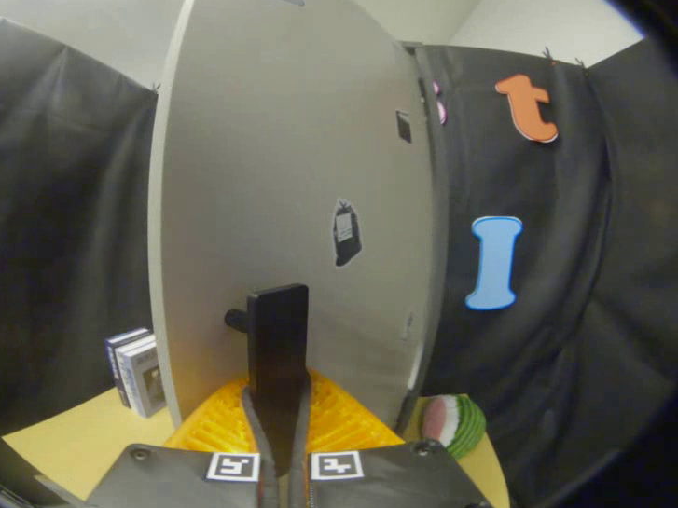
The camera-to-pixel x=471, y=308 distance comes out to 759 millimetres.
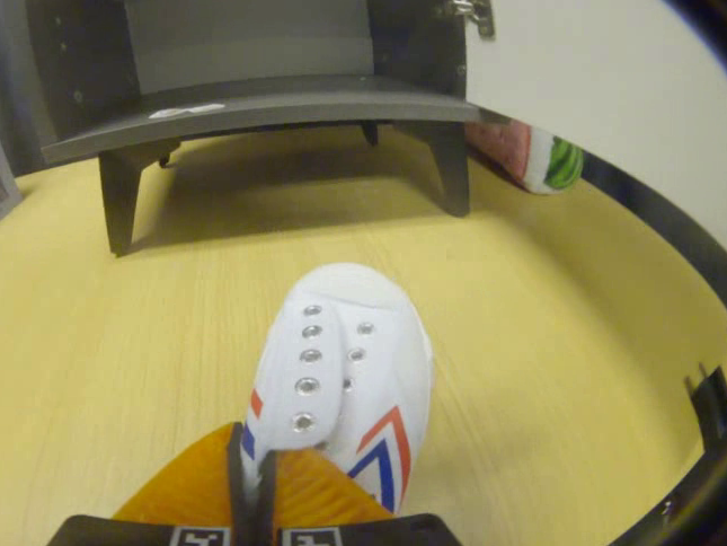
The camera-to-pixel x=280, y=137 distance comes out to 556 millimetres.
